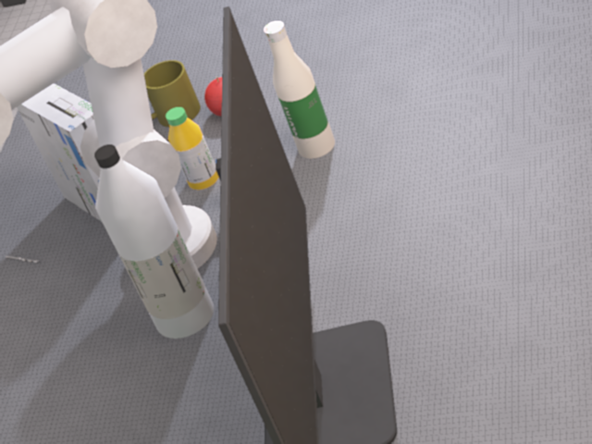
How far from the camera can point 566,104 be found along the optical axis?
213.3cm

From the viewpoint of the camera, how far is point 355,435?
1.765 meters

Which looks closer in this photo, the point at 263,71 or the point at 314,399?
the point at 314,399

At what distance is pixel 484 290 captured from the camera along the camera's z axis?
189.8 centimetres

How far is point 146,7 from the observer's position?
6.113 ft

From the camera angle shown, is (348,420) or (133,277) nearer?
(348,420)

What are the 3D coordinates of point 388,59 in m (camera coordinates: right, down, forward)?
(0.152, -0.268, 2.351)

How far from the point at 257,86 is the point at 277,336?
15.78 inches

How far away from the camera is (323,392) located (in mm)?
1833

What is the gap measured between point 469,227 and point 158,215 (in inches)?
17.40

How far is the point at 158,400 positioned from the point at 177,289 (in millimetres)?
151

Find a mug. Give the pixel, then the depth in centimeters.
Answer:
(170,91), 233.7 centimeters

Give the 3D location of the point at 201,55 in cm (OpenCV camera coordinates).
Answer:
(-16.8, -29.6, 252.5)

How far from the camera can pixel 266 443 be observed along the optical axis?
1.797 meters

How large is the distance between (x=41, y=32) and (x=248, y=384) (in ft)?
2.229

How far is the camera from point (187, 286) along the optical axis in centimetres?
195.5

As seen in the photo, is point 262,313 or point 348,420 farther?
point 348,420

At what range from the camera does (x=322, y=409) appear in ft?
5.946
